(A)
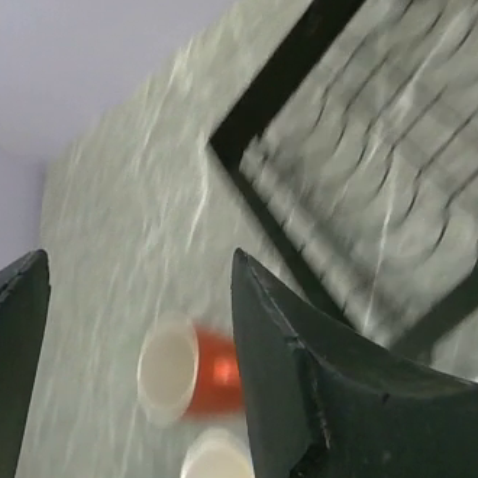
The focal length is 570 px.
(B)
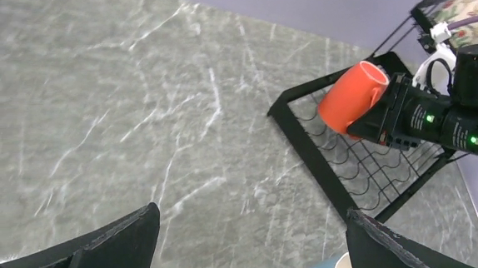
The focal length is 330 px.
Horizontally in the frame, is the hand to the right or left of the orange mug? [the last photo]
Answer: left
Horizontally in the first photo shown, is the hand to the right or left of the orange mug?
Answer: left
